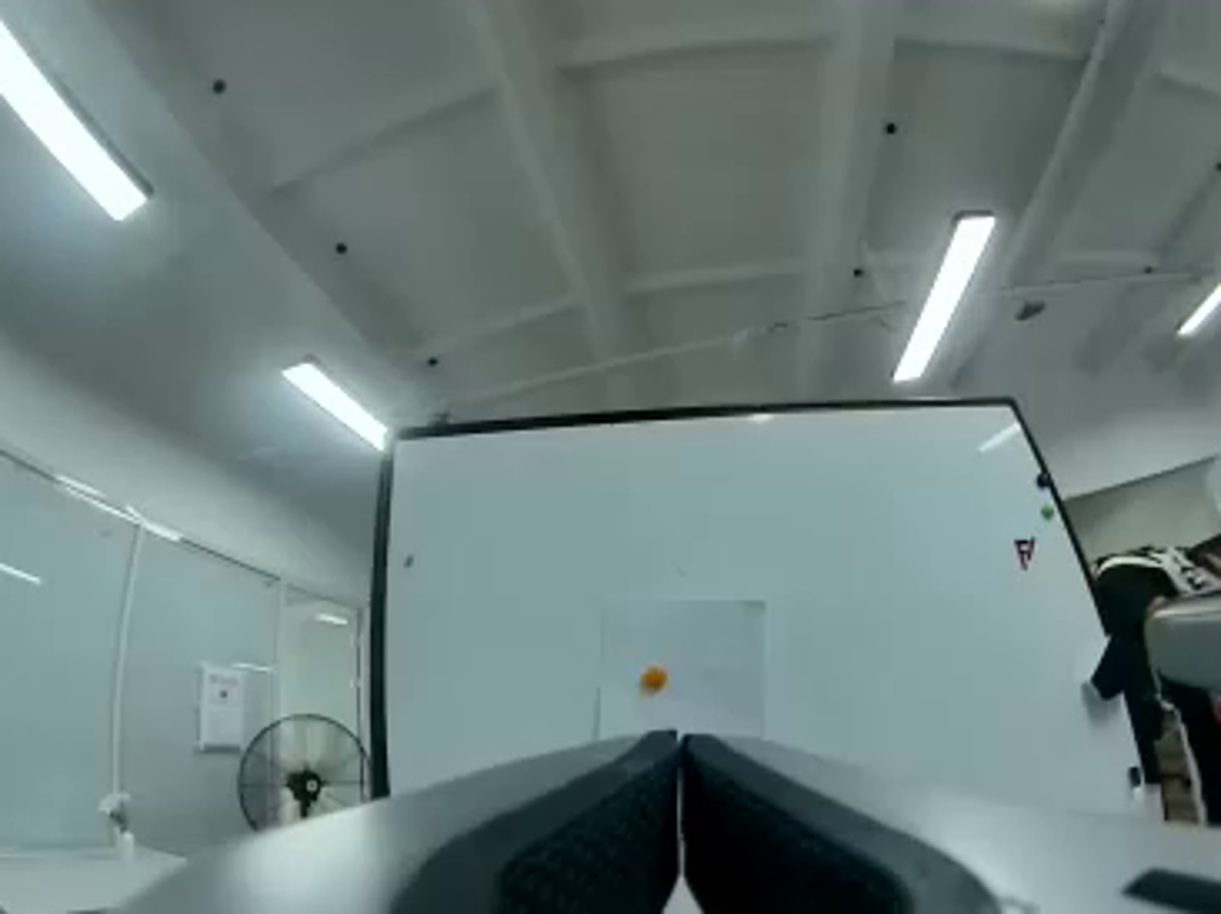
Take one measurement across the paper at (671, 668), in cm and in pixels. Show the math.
Real span ≈ 21.7 cm
Edges: (602, 668), (762, 668)
Span in pixels = 762 − 602 = 160 px
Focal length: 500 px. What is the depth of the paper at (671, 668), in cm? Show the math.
Depth = focal length × real span / span in pixels = 500 × 21.7 / 160 = 67.8 cm
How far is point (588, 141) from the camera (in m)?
2.364
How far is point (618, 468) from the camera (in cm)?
77.1
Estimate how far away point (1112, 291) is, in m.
3.414
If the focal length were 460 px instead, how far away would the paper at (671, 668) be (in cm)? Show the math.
Depth = focal length × real span / span in pixels = 460 × 21.7 / 160 = 62.4 cm
